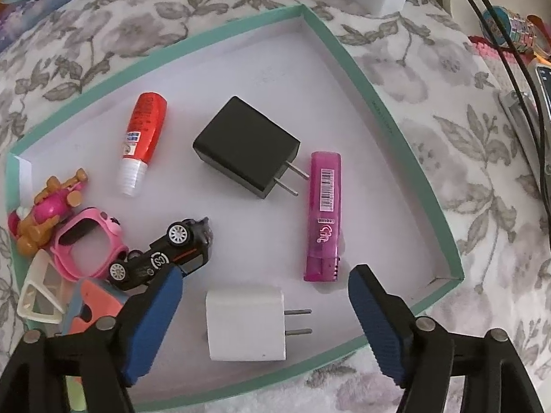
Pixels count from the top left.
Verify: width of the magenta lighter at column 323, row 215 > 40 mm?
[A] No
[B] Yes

A

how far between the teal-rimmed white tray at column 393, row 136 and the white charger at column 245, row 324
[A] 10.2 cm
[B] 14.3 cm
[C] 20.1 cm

B

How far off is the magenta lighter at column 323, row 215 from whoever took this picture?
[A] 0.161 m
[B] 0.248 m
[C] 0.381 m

A

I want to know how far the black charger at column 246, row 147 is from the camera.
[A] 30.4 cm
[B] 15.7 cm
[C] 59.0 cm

B

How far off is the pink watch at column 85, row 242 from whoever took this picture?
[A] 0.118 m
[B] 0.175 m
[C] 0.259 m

B

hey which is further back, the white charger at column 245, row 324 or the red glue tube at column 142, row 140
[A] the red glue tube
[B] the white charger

A

